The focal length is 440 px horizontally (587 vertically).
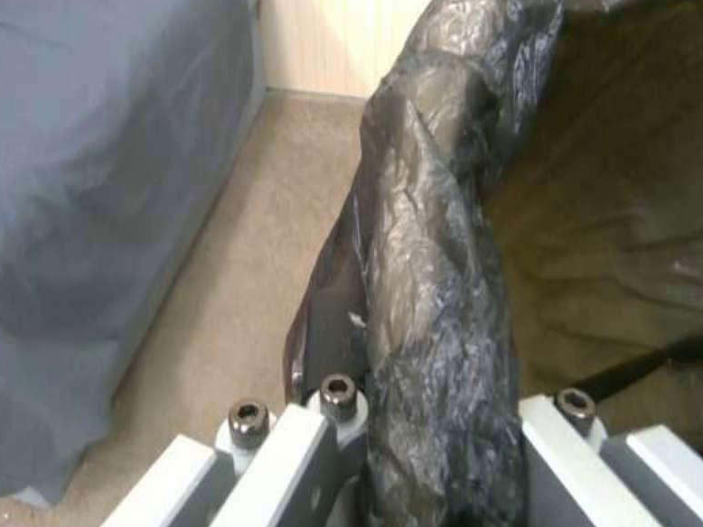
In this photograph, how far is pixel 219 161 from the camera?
2.342ft

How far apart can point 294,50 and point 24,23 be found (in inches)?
19.88

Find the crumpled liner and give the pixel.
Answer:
(427, 269)

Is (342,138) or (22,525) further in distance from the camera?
(342,138)

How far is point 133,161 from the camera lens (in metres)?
0.500

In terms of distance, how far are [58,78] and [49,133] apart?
8.8 cm

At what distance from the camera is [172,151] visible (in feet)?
1.884

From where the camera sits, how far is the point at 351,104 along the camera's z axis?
0.983 metres

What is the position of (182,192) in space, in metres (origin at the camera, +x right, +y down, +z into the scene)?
(-0.235, -0.074, 0.608)

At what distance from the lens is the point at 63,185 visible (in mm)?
415

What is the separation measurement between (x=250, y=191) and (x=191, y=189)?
0.206m

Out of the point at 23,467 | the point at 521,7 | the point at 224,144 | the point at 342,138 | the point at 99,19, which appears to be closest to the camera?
the point at 521,7

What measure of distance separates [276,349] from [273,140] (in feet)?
1.317

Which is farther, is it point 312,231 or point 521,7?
point 312,231

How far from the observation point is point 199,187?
653 mm

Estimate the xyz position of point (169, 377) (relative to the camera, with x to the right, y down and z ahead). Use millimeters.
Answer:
(-257, 122, 611)

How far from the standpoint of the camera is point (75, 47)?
52.6 centimetres

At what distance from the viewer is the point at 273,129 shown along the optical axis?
93.9 cm
